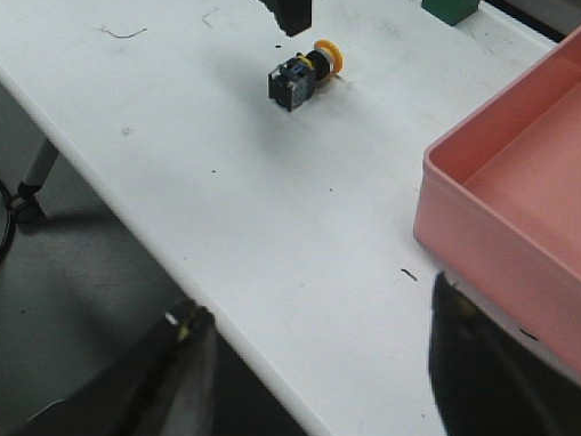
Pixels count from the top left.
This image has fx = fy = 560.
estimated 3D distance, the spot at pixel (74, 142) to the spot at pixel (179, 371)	0.475 m
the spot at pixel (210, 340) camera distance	0.113 m
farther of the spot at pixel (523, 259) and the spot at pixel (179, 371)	the spot at pixel (523, 259)
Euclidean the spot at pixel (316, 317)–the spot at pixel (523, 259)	0.158 m
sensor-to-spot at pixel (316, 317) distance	0.440 m
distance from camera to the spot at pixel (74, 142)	0.523 m
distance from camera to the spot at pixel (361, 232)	0.482 m
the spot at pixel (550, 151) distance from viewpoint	0.524 m
